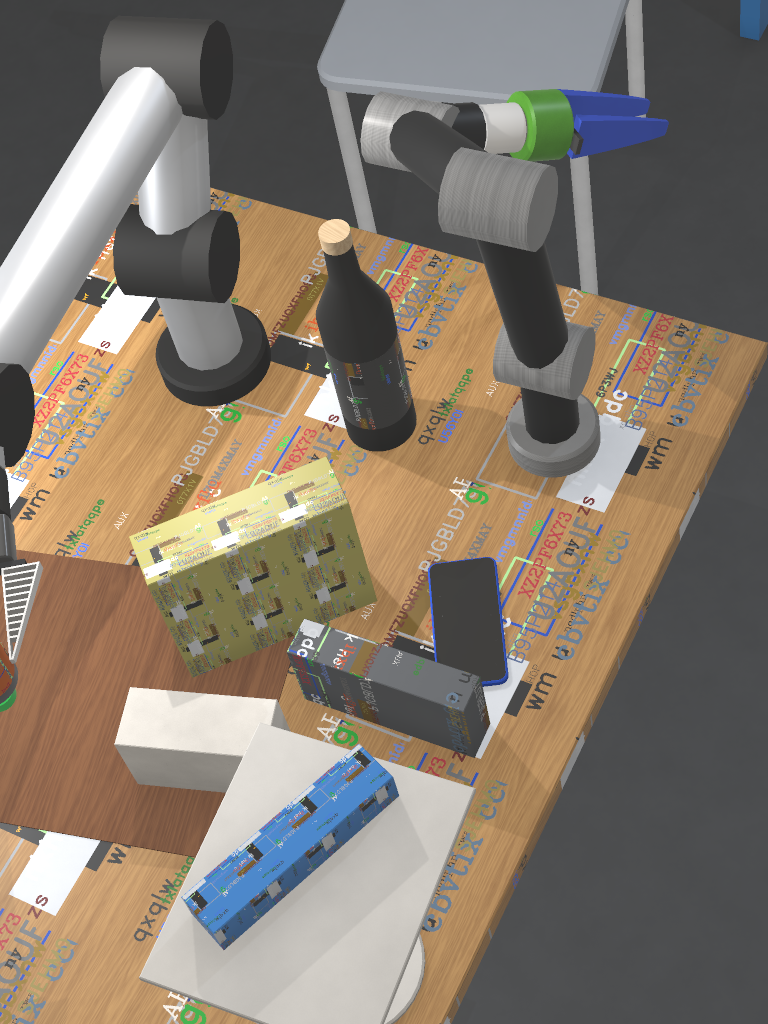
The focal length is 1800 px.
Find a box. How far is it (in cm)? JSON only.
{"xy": [291, 846], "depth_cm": 141.3}
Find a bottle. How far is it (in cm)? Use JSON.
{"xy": [363, 348], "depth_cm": 175.8}
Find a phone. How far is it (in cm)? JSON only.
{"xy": [468, 618], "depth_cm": 176.2}
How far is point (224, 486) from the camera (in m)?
1.905
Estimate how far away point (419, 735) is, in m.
1.698
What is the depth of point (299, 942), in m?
1.407
